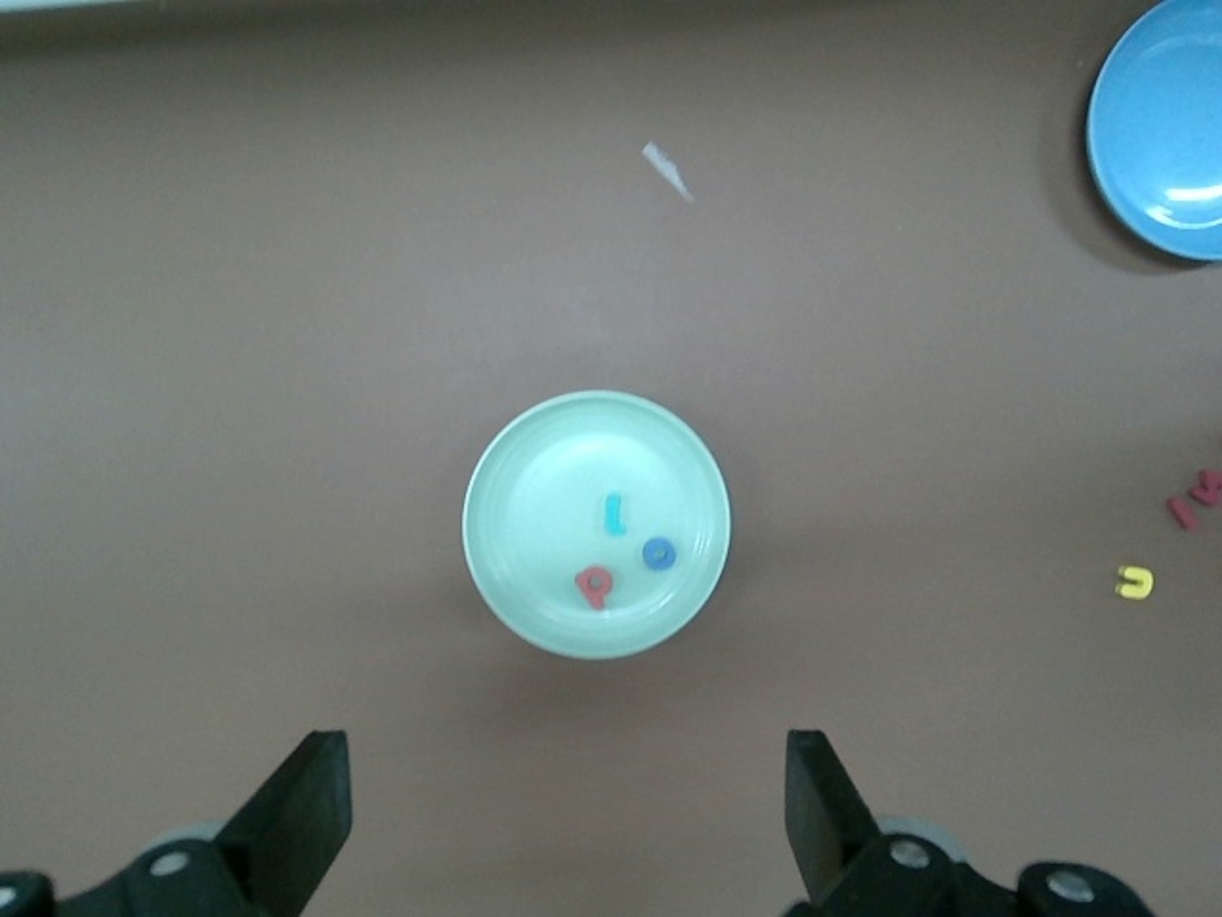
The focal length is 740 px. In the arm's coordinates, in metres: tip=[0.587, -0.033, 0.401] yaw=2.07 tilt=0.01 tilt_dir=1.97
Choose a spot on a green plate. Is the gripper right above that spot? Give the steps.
Green plate: pixel (596, 514)
Spot straight below the gripper: (597, 501)
Error right in the picture ≈ -0.001 m
Error up in the picture ≈ -0.010 m
Picture right, in the arm's axes = (cos(yaw), sin(yaw)) = (cos(2.07), sin(2.07)) = (-0.479, 0.878)
Picture up, in the arm's axes = (-sin(yaw), cos(yaw)) = (-0.878, -0.479)
Move = error right × picture right + error up × picture up = -0.001 × (-0.479, 0.878) + (-0.010) × (-0.878, -0.479) = (0.009, 0.004) m
Target = tip + move = (0.587, -0.033) + (0.009, 0.004) = (0.596, -0.029) m
Length of the move = √(0.009² + 0.004²) = 0.010 m
Lined up (within 0.02 m)? 0.010 < 0.02, so yes
